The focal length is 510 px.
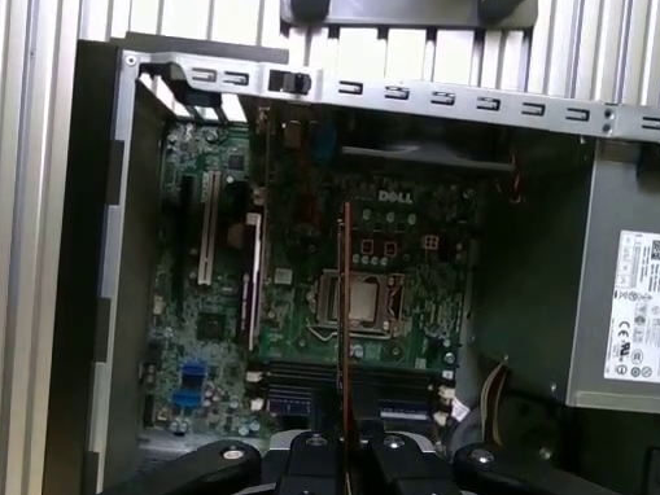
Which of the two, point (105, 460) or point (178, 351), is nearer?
point (105, 460)

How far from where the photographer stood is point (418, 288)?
409mm

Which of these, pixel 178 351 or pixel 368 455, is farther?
pixel 178 351

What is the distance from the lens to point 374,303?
1.321ft

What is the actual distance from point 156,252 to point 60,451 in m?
0.172

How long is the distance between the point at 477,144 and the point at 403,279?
0.528ft

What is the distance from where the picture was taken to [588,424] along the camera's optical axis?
0.413 meters

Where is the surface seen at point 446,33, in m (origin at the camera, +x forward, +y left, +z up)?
(0.417, -0.094, 0.173)

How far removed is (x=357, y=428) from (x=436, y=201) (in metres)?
0.294

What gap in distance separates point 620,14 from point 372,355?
1.129ft

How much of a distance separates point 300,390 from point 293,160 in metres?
0.178

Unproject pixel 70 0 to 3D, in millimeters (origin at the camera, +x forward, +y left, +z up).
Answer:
(390, 204, 195)

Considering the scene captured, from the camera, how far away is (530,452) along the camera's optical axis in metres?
0.433

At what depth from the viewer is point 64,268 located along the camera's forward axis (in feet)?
0.773

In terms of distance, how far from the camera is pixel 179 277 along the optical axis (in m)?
0.386

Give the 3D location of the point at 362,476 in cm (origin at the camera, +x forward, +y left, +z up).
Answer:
(12.4, -0.8, -5.5)

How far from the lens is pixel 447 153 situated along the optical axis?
26.3 centimetres

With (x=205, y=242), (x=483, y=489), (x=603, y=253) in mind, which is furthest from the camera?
(x=205, y=242)

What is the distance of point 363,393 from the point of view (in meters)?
0.159

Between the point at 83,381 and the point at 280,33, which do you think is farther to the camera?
the point at 280,33

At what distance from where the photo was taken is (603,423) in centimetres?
39.3

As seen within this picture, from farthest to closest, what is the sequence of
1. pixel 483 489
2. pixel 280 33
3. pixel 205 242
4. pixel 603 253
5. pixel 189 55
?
1. pixel 280 33
2. pixel 205 242
3. pixel 603 253
4. pixel 189 55
5. pixel 483 489

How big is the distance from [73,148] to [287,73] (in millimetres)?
107
